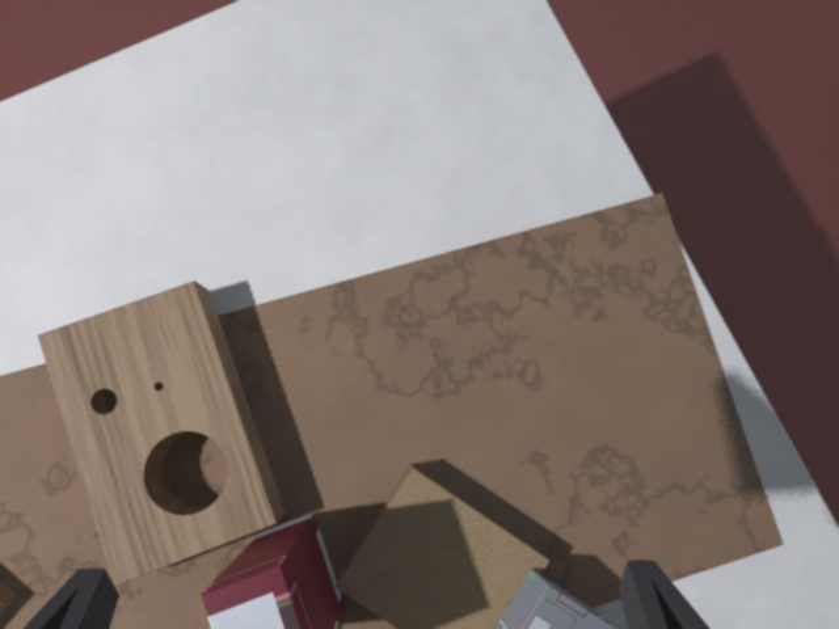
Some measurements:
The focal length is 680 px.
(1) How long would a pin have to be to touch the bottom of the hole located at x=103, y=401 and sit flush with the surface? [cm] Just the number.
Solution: 2
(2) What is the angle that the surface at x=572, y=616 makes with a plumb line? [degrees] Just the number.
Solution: 76
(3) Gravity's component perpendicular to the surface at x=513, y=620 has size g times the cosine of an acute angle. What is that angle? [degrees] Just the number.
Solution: 76
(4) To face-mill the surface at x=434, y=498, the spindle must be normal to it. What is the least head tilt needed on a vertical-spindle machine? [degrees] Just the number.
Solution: 0
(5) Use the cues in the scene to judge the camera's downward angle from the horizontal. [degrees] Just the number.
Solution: 82
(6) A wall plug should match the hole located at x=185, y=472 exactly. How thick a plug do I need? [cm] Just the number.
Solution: 5
